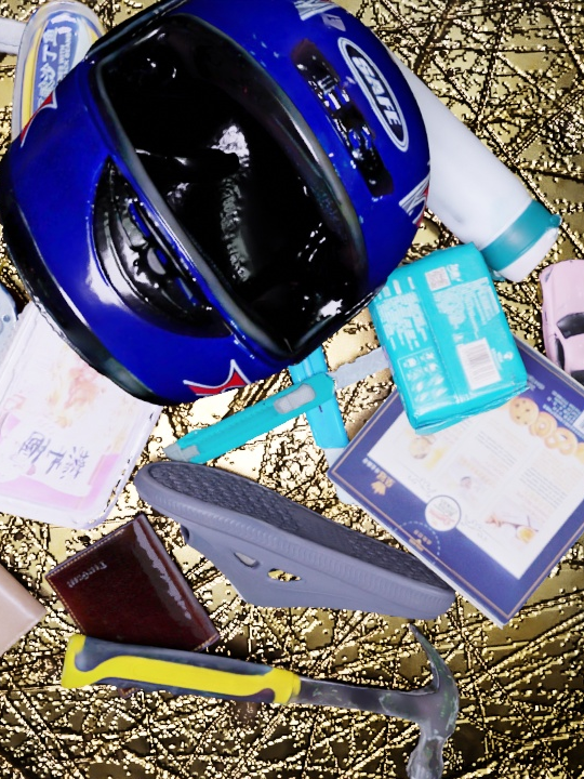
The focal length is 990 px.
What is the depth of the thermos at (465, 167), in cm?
77.7
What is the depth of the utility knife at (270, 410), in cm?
79.3
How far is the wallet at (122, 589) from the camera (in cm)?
81.0
